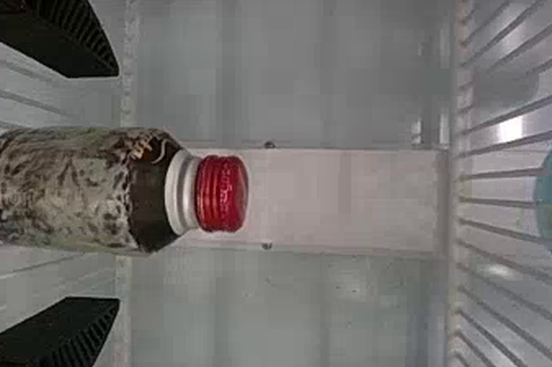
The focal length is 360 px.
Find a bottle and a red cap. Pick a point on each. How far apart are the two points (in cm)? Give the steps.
Bottle: pixel (80, 190), depth ≈ 15.5 cm
Red cap: pixel (222, 175), depth ≈ 16.0 cm
Offset across the image ≈ 6.2 cm
Depth offset = 16.0 − 15.5 = 0.5 cm
Total distance = √(offset across the image² + depth offset²) = √(6.2² + 0.5²) = 6.2 cm
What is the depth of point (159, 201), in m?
0.155
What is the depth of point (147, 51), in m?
0.336
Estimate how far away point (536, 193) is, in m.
0.179
